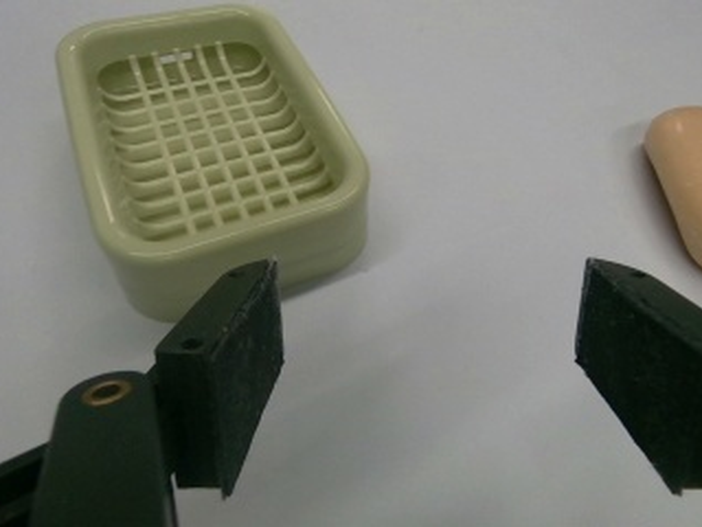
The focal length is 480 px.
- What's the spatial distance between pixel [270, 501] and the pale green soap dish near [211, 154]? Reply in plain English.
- Roughly 11.8 centimeters.
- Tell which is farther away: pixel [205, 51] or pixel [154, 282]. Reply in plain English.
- That's pixel [205, 51].
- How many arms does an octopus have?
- Eight
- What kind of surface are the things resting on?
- They are on a plain, pale grey or white surface.
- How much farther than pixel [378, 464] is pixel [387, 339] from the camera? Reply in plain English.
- Just about 2.2 centimeters.
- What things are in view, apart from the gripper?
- A pale green soap dish and a rounded peach-coloured object
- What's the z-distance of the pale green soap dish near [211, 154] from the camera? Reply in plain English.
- That's 17.6 centimeters.
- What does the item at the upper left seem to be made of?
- Shiny moulded plastic
